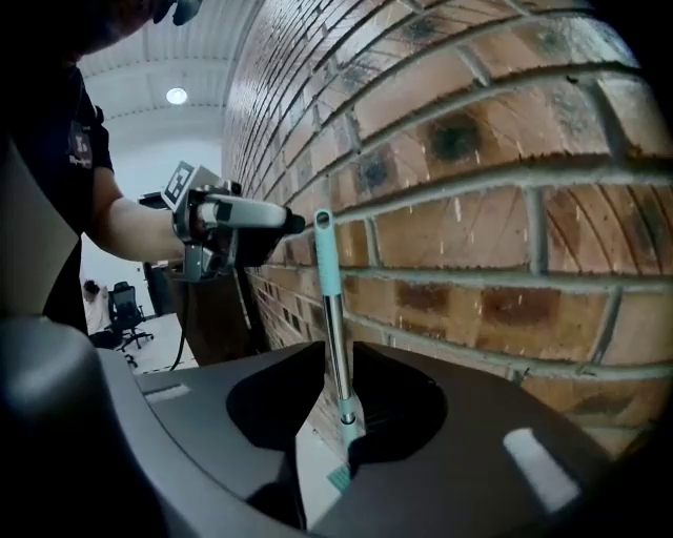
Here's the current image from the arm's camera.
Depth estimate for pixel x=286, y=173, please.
Approximately 26.2 cm
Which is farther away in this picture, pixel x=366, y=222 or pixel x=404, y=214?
Pixel x=366, y=222
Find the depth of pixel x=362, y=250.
Approximately 16.0 cm
